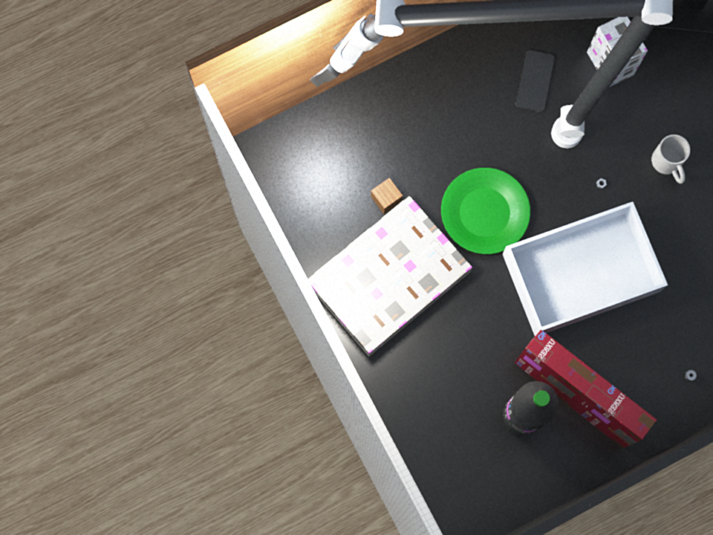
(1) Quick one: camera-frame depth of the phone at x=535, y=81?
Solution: About 316 centimeters
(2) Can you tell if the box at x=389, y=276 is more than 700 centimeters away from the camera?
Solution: No
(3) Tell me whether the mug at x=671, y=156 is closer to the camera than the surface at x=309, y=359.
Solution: Yes
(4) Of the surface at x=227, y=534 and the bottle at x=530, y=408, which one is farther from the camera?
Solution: The surface at x=227, y=534
